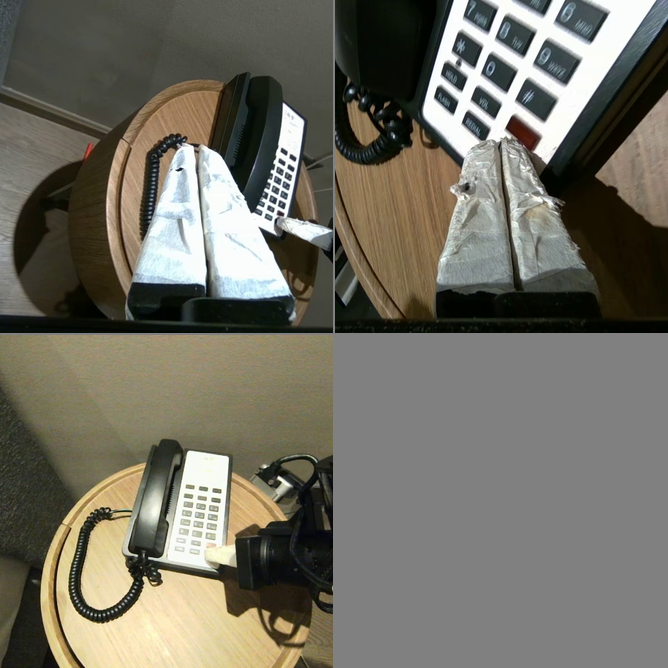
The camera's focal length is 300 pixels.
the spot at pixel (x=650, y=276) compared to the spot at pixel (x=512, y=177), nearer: spot at pixel (x=512, y=177)
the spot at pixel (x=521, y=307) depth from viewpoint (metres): 0.062
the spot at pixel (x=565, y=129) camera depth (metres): 0.108
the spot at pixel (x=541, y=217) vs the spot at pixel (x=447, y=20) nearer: spot at pixel (x=541, y=217)
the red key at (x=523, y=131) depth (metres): 0.119
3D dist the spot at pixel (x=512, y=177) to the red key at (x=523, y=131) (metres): 0.026
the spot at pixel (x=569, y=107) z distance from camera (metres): 0.106
